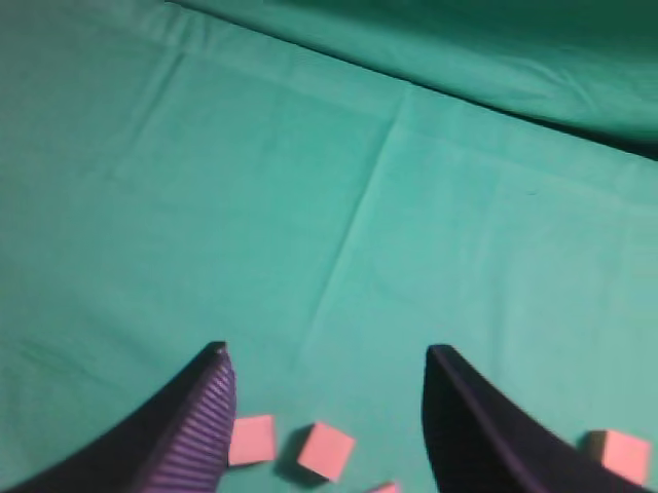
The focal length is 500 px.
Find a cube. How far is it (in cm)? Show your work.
Position in the image: (327, 447)
Opposite edges: (306, 442), (346, 461)
Size in pixels = sqrt((346 - 306)^2 + (461 - 442)^2) = 44 px
Real size: about 2.9 cm
Depth = focal length * real size / size in pixels = 500 * 2.9 / 44 = 33.0 cm
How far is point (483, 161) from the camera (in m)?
0.467
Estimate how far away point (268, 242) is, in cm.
43.2
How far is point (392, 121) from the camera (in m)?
0.482
